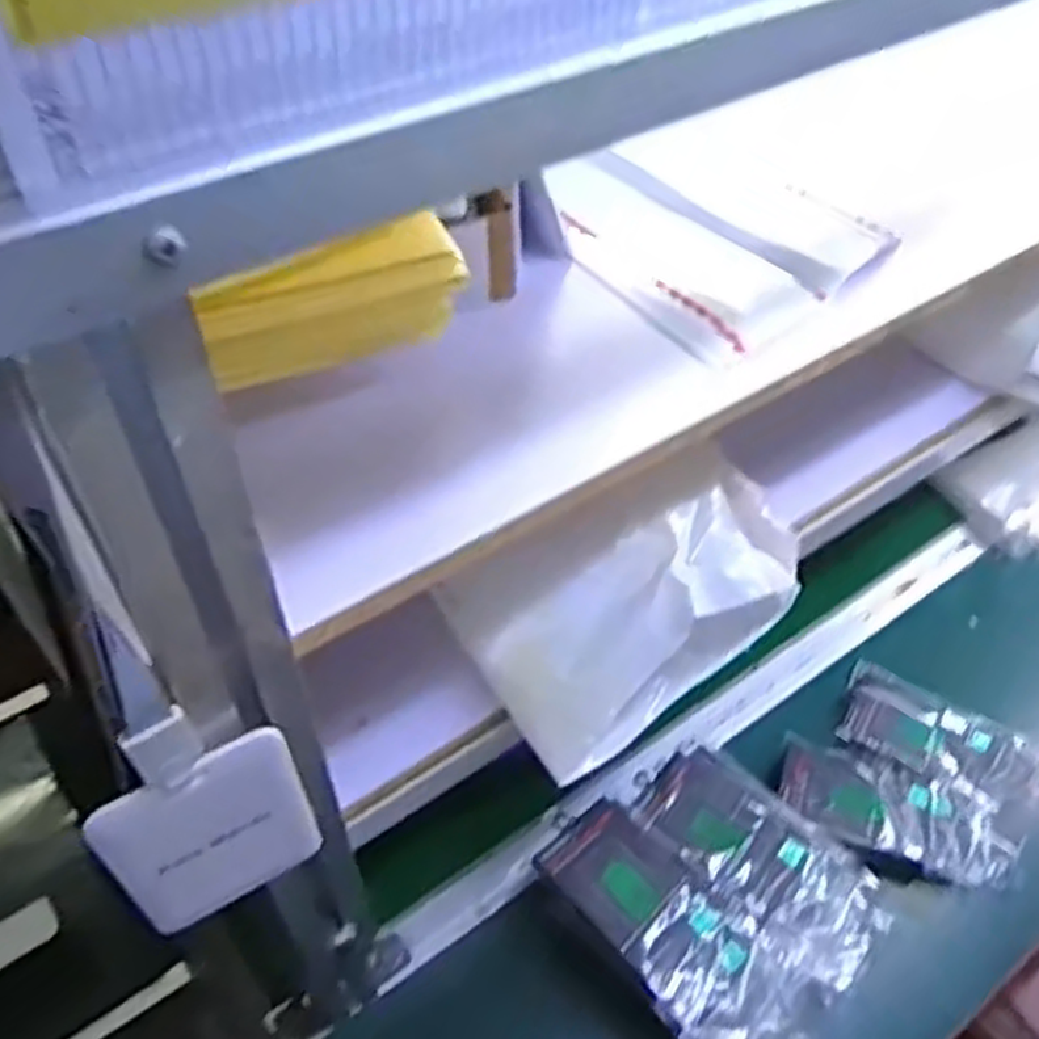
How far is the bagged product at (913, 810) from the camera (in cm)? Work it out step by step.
Opposite edges: (780, 777), (1016, 856)
True size ≈ 22.4 cm
Size in pixels = √((1016 − 780)² + (856 − 777)²) = 249 px
Focal length ≈ 1020 px
Depth = focal length × true size / size in pixels = 1020 × 22.4 / 249 = 91.8 cm
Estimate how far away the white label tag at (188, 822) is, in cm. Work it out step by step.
Opposite edges: (96, 856), (288, 746)
True size ≈ 8.2 cm
Size in pixels = √((288 − 96)² + (856 − 746)²) = 221 px
Depth = focal length × true size / size in pixels = 1020 × 8.2 / 221 = 37.8 cm
